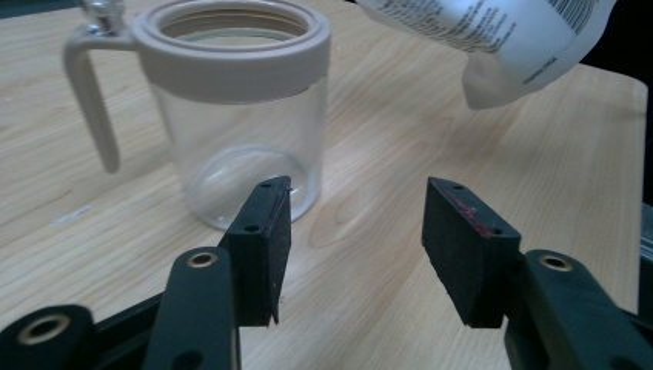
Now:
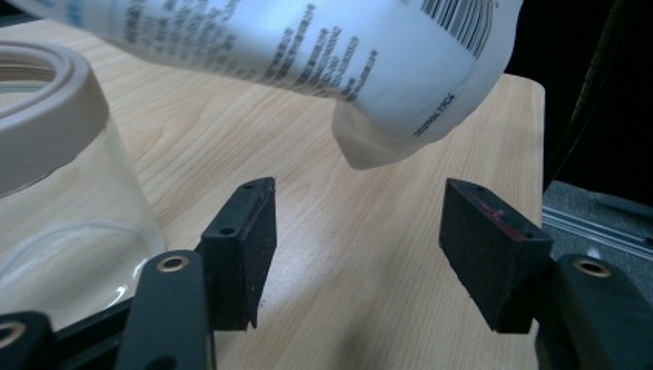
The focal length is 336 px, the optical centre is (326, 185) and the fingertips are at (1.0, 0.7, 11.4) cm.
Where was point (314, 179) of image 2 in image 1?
[430, 140]
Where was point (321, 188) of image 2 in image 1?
[436, 147]
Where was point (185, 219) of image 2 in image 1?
[333, 153]
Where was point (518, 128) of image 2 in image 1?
[619, 108]
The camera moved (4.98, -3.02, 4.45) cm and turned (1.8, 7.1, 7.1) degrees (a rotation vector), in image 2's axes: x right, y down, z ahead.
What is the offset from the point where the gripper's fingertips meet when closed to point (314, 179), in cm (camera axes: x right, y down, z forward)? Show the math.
Same point in image 1: (430, 140)
Lens distortion: small
Without the rotation = (430, 140) rotated by (-1.8, -7.1, -7.1) degrees = (380, 142)
Disparity in x = 380 - 314 = 66 px
Pixels from centre = 380 - 326 = 54 px
Depth = (focal length * move right - pixels from centre * move ahead) / disparity = (336 * 4.98 - 54 * 4.45) / 66 = (1673.28 - 240.3) / 66 = 1432.98 / 66 = 21.7 cm
Right of the camera = (x - centre x) * depth / focal length = (314 - 326) * 21.7 / 336 = -0.8 cm
Down from the camera = (y - centre y) * depth / focal length = (179 - 185) * 21.7 / 336 = -0.4 cm
Offset = (right, down, depth) - fingertips = (-0.8, -0.4, 21.7) - (1.0, 0.7, 11.4) = (-1.8, -1.1, 10.3) cm
Would the fingertips close on that exact spot? no
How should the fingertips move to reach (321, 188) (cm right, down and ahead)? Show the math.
Same point in image 1: (436, 147)
Lens distortion: small
Without the rotation = (436, 147) rotated by (-1.8, -7.1, -7.1) degrees = (387, 148)
Disparity in x = 387 - 321 = 66 px
Pixels from centre = 387 - 326 = 61 px
Depth = (focal length * move right - pixels from centre * move ahead) / disparity = (336 * 4.98 - 61 * 4.45) / 66 = (1673.28 - 271.45) / 66 = 1401.83 / 66 = 21.2 cm
Right of the camera = (x - centre x) * depth / focal length = (321 - 326) * 21.2 / 336 = -0.3 cm
Down from the camera = (y - centre y) * depth / focal length = (188 - 185) * 21.2 / 336 = 0.2 cm
Offset = (right, down, depth) - fingertips = (-0.3, 0.2, 21.2) - (1.0, 0.7, 11.4) = (-1.3, -0.5, 9.8) cm
Would the fingertips close on that exact spot? no
